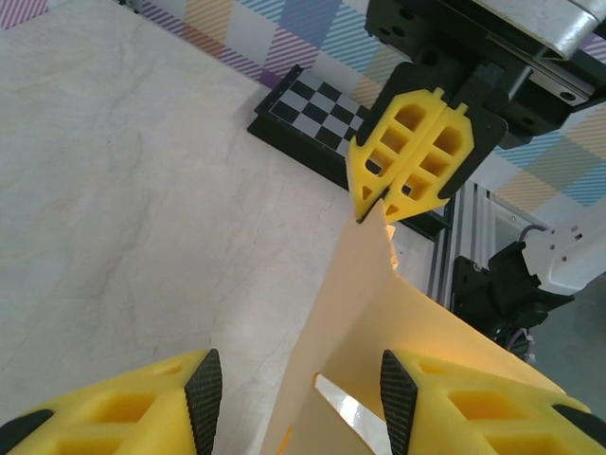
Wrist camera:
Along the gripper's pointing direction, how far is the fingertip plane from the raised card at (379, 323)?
approximately 1.7 cm
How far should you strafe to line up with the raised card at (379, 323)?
right: 2.3 cm
